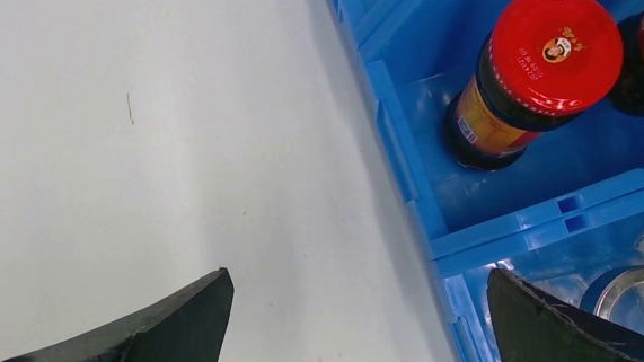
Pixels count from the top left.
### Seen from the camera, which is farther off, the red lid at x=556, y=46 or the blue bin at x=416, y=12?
The more distant is the blue bin.

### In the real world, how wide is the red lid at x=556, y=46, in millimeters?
65 mm wide.

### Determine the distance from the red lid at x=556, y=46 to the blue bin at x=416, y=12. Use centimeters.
About 8.7 cm apart.

